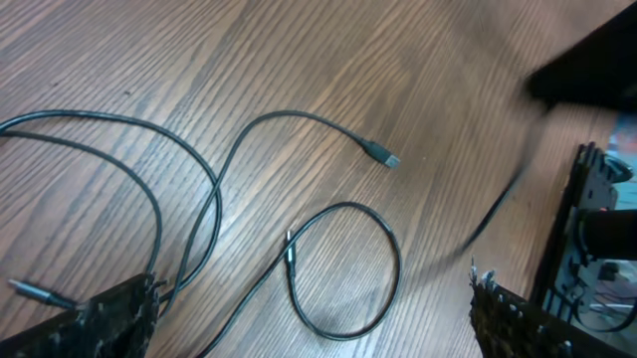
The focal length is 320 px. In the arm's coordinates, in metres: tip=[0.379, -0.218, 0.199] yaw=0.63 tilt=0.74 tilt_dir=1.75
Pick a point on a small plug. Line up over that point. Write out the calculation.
Small plug: at (25, 288)
Where the gripper would land: (231, 258)
Error right in the image ≈ -0.140 m
Error up in the image ≈ -0.019 m
Image right, in the arm's axes = (cos(yaw), sin(yaw)) = (cos(0.63), sin(0.63)) = (0.808, 0.589)
Image up, in the arm's axes = (-sin(yaw), cos(yaw)) = (-0.589, 0.808)
Move = error right × image right + error up × image up = -0.140 × (0.808, 0.589) + (-0.019) × (-0.589, 0.808) = (-0.102, -0.098) m
Target = tip + move = (0.379, -0.218) + (-0.102, -0.098) = (0.277, -0.316) m
Length of the move = √((-0.102)² + (-0.098)²) = 0.141 m
Lined up before the move (within 0.02 m)? 0.141 ≥ 0.02, so no
